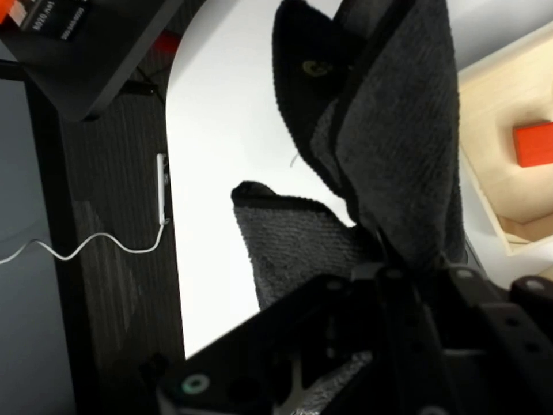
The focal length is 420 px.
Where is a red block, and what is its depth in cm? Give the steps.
Pixel: (540, 143)
Opposite edges: (536, 124), (542, 164)
Size in pixels = √((542 − 536)² + (164 − 124)²) = 40 px
Real size ≈ 3.0 cm
Depth = focal length × real size / size in pixels = 420 × 3.0 / 40 = 31.5 cm
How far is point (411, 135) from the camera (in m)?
0.13
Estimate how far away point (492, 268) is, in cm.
35.9
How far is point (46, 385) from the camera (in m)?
1.56
